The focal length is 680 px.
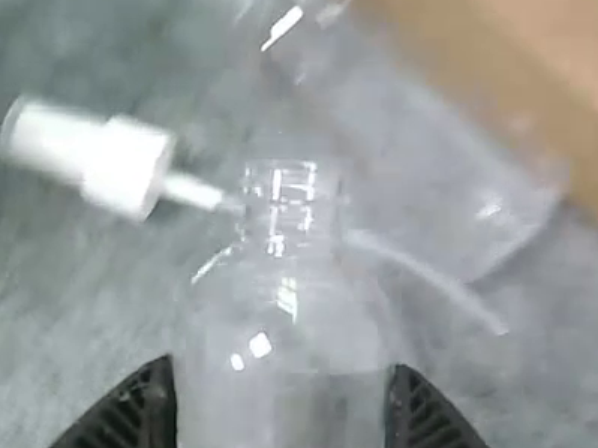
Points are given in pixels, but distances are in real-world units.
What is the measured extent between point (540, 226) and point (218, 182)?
10.3 centimetres

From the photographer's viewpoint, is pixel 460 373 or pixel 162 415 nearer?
pixel 162 415

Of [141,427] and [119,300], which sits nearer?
[141,427]

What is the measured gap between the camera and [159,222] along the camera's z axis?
20.5 centimetres

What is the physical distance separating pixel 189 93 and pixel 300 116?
0.115 feet

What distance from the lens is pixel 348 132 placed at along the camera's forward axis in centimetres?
21.6

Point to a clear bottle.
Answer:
[282,352]

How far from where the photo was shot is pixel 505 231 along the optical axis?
0.22 meters

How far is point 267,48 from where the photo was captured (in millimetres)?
217

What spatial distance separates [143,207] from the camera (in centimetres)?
19.5

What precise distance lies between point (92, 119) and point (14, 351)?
73 millimetres

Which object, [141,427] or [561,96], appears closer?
[141,427]

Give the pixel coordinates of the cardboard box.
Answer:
(550, 21)

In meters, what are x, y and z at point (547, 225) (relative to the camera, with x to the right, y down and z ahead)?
(0.079, 0.001, 0.220)

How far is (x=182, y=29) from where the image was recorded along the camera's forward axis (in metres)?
0.22

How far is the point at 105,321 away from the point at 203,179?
0.171 feet

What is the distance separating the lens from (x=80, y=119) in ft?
0.66

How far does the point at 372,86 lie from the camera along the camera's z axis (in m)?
0.22

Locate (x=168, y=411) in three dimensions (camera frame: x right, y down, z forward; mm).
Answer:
(-24, 34, 120)
